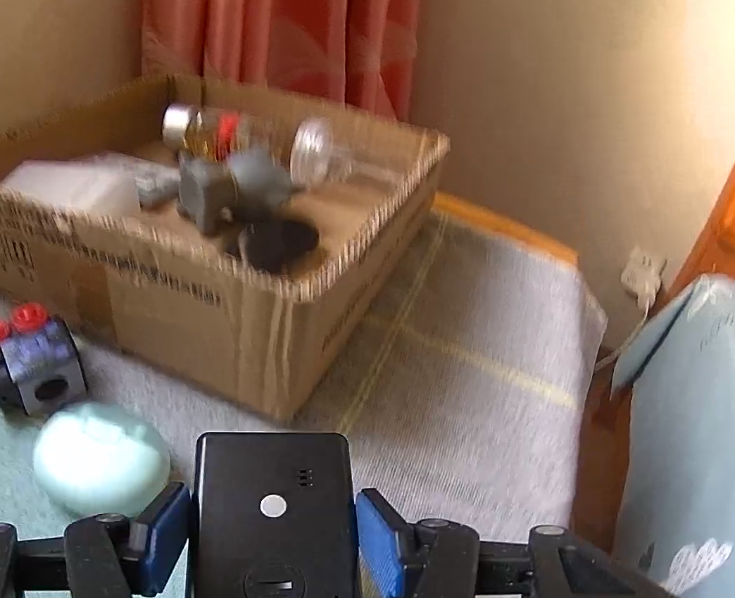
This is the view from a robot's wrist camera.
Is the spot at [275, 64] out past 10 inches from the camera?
Yep.
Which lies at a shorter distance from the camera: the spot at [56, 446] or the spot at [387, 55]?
spot at [56, 446]
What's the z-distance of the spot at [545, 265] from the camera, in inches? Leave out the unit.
16.2
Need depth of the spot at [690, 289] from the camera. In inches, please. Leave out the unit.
33.6
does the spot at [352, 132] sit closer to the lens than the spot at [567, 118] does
Yep.
